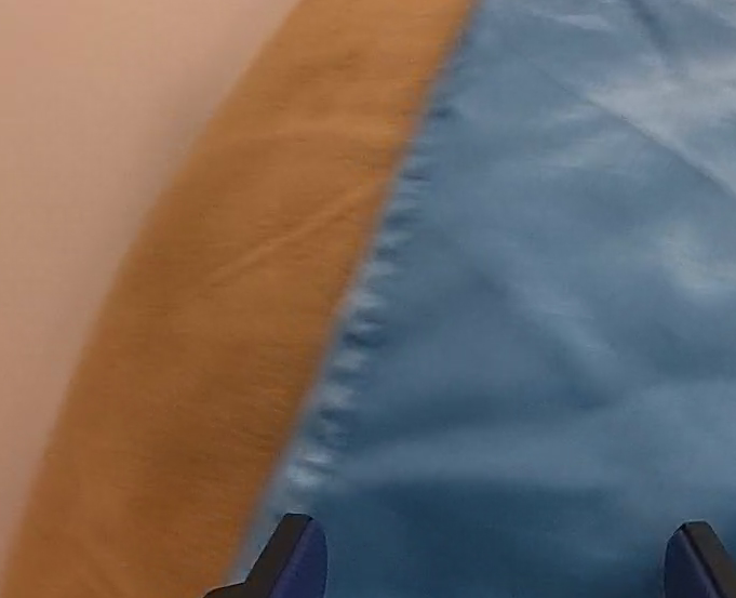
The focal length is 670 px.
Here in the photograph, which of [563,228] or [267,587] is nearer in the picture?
[267,587]

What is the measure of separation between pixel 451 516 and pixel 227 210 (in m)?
0.147

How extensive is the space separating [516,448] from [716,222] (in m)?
0.070

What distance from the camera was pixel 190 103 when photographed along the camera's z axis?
0.254 meters

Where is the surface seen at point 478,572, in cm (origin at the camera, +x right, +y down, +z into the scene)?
(2.3, 6.1, 13.7)

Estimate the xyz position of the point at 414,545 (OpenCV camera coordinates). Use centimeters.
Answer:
(1.0, 5.7, 14.6)

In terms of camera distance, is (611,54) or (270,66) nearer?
(611,54)

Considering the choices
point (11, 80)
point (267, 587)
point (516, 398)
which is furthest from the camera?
point (11, 80)

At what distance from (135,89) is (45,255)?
7.0 cm

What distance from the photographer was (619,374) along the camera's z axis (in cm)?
13.5

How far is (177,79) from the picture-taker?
24.7 cm

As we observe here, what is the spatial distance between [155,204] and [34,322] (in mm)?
67

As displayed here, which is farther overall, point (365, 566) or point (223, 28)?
point (223, 28)

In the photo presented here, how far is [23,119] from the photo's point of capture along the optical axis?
0.209 m

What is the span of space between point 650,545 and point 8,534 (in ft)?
0.828

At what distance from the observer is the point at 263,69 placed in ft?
0.873

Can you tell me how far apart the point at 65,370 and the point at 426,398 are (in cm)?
16.5

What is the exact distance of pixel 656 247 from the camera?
0.143 meters

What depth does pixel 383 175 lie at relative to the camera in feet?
0.679

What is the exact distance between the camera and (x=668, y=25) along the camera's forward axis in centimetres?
16.7

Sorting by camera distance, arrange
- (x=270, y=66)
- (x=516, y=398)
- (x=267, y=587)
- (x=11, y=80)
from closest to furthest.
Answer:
(x=267, y=587) < (x=516, y=398) < (x=11, y=80) < (x=270, y=66)

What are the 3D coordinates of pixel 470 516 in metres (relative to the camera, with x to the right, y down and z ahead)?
(0.022, 0.048, 0.140)

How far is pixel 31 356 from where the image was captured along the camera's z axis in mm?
236
